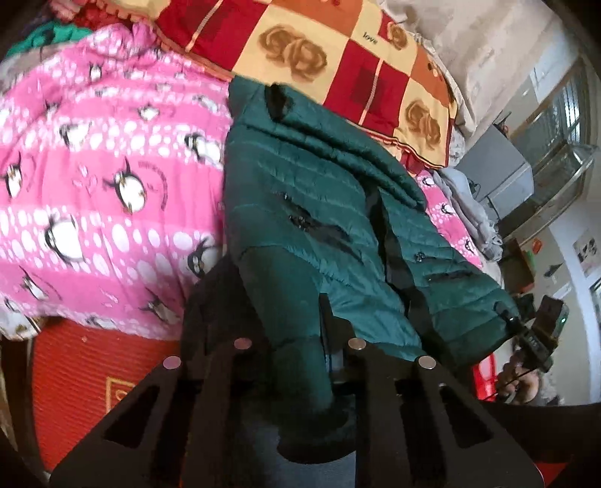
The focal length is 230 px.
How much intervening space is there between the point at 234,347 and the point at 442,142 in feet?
3.193

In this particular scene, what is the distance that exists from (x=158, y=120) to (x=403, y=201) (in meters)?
0.447

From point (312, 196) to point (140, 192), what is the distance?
0.588ft

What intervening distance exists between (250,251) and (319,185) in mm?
175

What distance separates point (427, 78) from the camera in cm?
60.7

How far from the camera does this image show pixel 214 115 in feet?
0.986

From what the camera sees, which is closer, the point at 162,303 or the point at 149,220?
the point at 149,220

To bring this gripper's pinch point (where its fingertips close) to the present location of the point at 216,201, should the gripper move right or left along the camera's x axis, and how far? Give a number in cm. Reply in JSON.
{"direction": "left", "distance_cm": 8.4}

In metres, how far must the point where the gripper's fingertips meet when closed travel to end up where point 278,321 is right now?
0.044

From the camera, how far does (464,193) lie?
2.278 ft

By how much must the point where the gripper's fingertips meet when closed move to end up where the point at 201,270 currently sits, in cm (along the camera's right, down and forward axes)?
(-9.5, -1.1, 8.3)

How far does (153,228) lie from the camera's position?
185 millimetres

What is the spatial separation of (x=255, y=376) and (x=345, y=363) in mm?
32

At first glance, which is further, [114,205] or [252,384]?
[114,205]

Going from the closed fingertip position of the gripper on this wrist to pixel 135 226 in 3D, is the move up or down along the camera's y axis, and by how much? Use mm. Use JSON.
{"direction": "up", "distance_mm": 52}

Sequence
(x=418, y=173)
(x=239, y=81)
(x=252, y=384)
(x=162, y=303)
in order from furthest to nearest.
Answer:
(x=418, y=173) > (x=239, y=81) > (x=162, y=303) > (x=252, y=384)

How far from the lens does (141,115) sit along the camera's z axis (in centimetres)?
21.8

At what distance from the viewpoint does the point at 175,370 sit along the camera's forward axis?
2.43 inches

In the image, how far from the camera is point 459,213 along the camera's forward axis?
0.639m

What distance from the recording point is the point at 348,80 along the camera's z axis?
55.3 cm

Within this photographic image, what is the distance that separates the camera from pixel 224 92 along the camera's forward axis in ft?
1.307

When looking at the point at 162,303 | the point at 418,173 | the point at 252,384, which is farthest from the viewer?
the point at 418,173

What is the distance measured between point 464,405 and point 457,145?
3.955ft

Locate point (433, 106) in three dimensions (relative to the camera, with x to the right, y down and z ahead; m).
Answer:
(0.527, -0.540, 0.662)

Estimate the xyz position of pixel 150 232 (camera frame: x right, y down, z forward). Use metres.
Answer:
(-0.137, -0.012, 0.183)

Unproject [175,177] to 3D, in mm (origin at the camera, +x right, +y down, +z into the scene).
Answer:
(-124, -69, 204)
